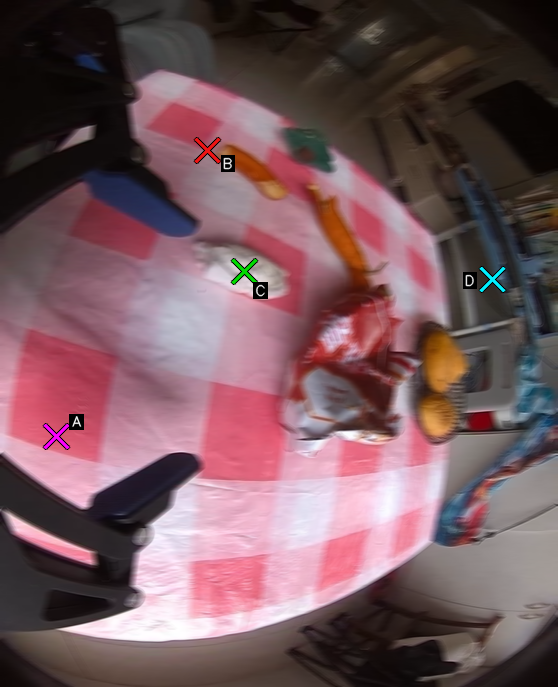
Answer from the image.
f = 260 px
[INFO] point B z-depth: 16.6 centimeters
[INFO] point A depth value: 9.2 centimeters
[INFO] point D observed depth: 99.4 centimeters
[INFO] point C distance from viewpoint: 14.7 centimeters
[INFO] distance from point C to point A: 13.6 centimeters
